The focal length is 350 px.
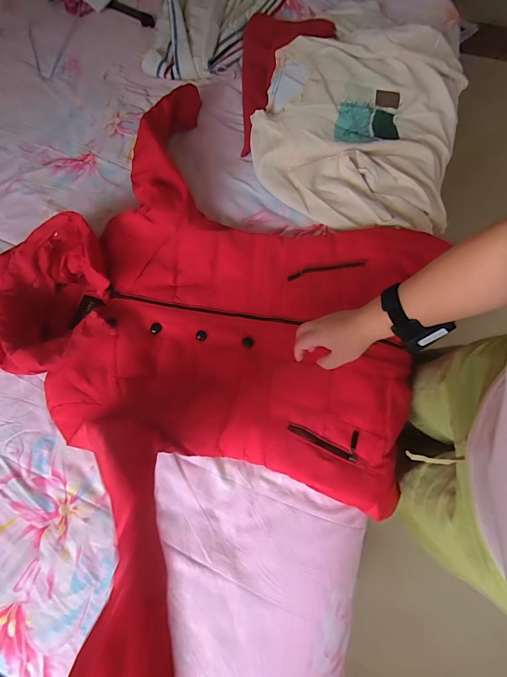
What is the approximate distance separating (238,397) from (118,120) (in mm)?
751

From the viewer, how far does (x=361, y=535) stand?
24.73 inches

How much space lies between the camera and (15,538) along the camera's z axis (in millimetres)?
585

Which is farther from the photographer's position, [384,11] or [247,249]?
[384,11]

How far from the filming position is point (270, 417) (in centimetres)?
61.8

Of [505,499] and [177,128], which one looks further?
[177,128]

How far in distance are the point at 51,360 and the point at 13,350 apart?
0.060 metres

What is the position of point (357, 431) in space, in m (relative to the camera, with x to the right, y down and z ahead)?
(0.171, 0.146, 0.628)

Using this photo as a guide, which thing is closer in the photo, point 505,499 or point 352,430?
point 505,499

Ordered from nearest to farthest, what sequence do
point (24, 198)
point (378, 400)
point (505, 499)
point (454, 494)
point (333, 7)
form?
point (505, 499), point (454, 494), point (378, 400), point (24, 198), point (333, 7)

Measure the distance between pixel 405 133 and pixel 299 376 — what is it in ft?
2.178

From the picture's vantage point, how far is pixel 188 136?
78.2 centimetres

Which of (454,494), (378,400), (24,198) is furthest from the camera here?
(24,198)

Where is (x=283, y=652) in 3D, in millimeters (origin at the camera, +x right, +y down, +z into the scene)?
(39, 439, 581)

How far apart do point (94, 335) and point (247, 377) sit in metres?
0.278

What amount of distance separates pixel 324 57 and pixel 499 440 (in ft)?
2.992

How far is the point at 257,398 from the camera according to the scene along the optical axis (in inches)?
24.52

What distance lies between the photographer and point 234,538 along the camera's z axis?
60.3 centimetres

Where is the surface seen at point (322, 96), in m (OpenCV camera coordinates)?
(0.163, -0.579, 0.763)

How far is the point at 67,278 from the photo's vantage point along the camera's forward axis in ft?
2.228

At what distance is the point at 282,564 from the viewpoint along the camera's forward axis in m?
0.590

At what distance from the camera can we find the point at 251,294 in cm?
70.0

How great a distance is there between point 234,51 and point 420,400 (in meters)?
0.990
